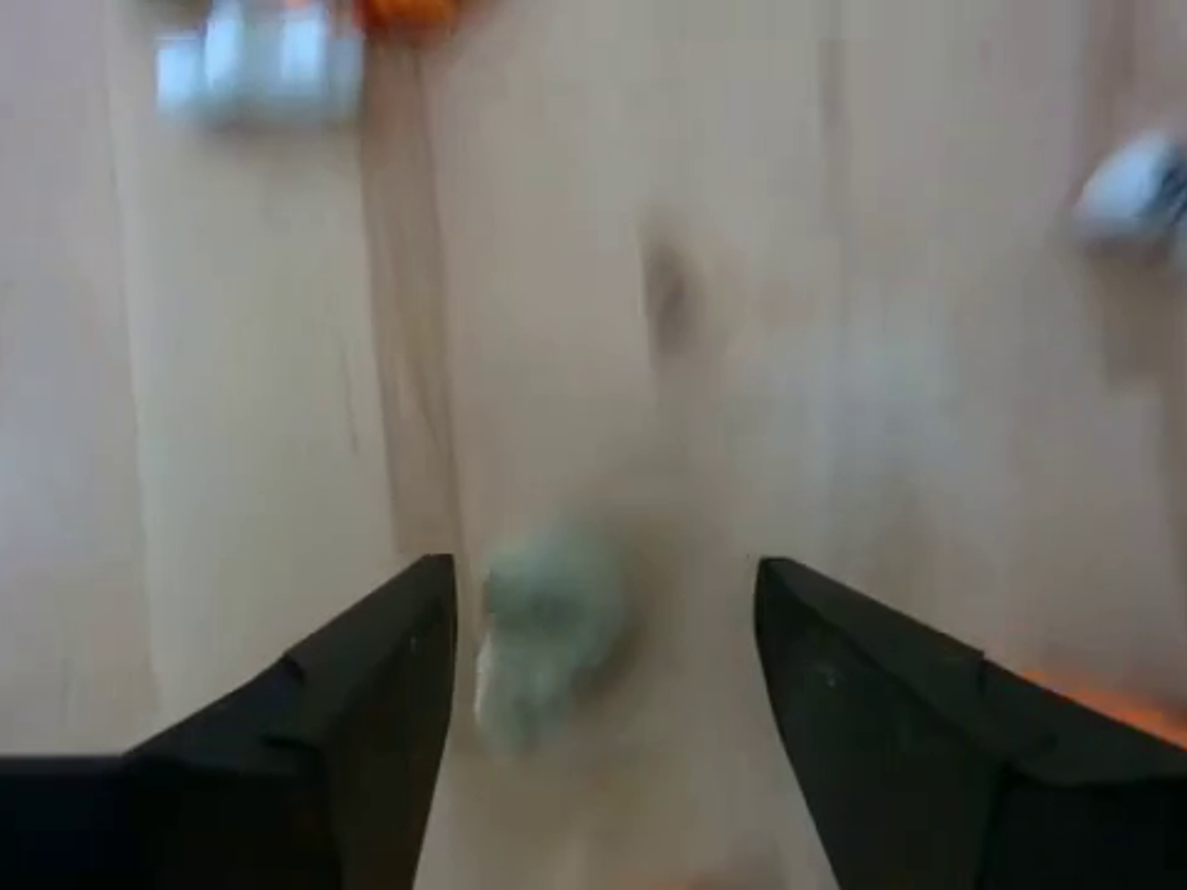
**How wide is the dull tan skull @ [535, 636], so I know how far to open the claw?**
2.2 cm

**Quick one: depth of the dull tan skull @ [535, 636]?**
12.5 cm

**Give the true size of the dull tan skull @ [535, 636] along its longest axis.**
3.3 cm

